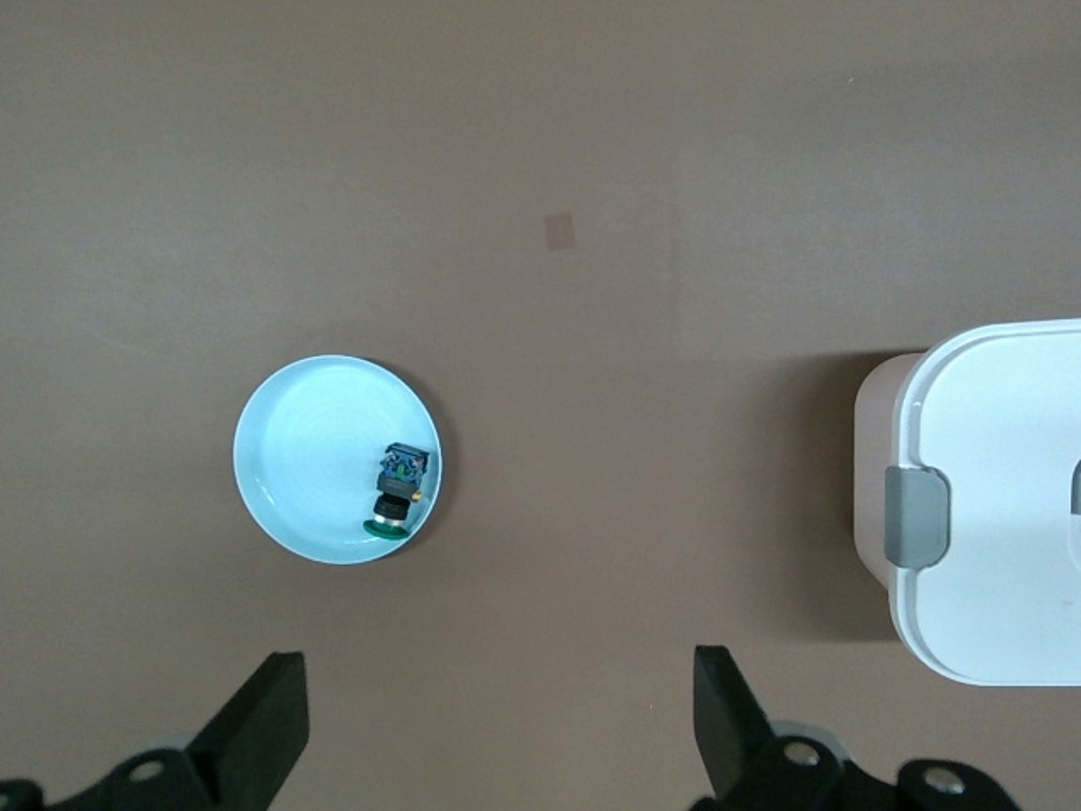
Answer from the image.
Which would need a smaller patch of clear table to be put down, the grey latch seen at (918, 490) or the blue plate seen at (316, 426)?
[a] the grey latch [b] the blue plate
a
Along a one-metre shelf, which could you line up more of, end to end: the blue plate seen at (316, 426) or the grey latch?
[a] the grey latch [b] the blue plate
a
If this picture were projected onto a translucent screen, which side would the blue plate seen at (316, 426) be on for someone watching from behind it: left or right?
[a] right [b] left
a
